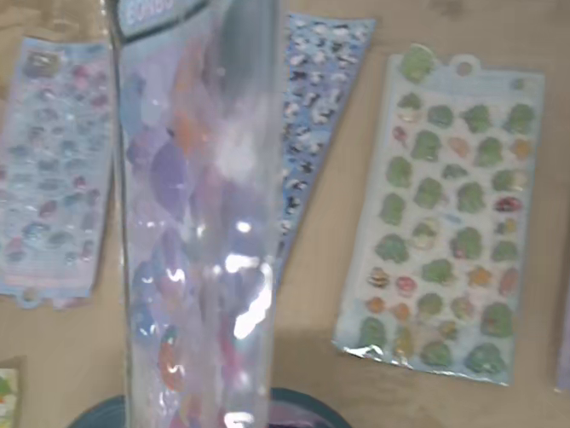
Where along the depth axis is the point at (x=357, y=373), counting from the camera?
roughly 33.5 centimetres

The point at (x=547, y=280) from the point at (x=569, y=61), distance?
roughly 14.3 centimetres

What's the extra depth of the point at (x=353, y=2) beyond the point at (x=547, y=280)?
roughly 10.3 centimetres

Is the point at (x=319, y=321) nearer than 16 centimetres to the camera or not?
no

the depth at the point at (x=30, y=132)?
roughly 42.4 centimetres

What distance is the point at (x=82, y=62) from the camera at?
roughly 44.9 centimetres

